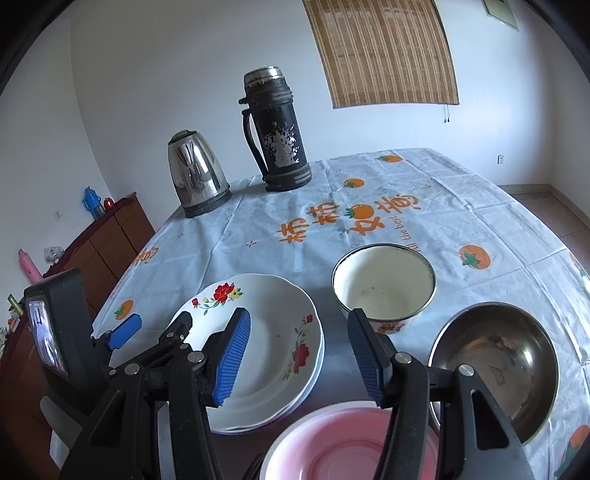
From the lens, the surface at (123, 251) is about 1.76 metres away.
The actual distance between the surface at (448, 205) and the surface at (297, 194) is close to 0.34 metres.
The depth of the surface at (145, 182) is 1.90 metres.
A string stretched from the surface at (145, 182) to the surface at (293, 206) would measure 2.21 metres.
